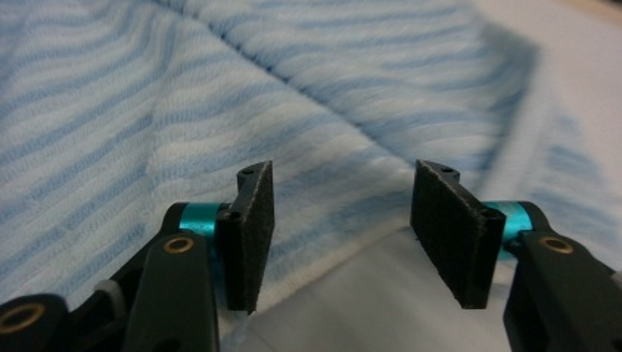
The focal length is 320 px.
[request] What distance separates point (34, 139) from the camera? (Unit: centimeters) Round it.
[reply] ~12 centimetres.
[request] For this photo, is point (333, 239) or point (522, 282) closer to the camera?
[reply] Point (522, 282).
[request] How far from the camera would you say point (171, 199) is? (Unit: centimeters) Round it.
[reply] ~9 centimetres.
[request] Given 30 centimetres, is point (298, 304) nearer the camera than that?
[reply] Yes.
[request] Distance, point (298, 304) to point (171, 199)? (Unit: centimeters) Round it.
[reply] ~5 centimetres.
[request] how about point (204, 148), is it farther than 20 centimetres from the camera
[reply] No.
